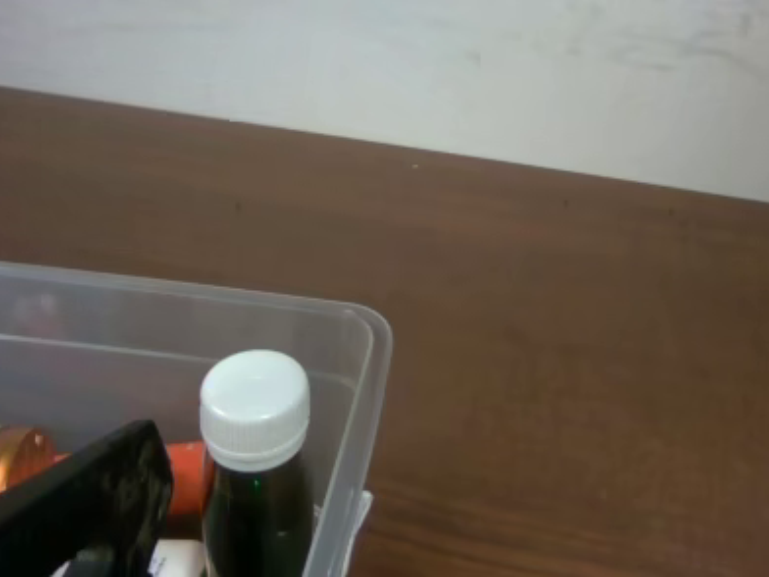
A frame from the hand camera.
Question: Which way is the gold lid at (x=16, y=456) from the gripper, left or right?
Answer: Left.

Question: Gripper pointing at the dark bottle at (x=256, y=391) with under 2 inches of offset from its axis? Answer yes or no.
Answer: No.

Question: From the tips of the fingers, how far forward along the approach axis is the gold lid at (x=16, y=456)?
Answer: Approx. 8.8 centimetres.

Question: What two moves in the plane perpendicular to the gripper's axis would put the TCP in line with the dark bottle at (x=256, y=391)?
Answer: 6.2 centimetres left, 4.6 centimetres down.

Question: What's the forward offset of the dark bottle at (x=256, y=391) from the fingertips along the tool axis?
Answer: Approx. 7.0 centimetres.

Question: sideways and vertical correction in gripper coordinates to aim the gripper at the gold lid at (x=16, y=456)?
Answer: 15.5 centimetres left, 8.9 centimetres down.

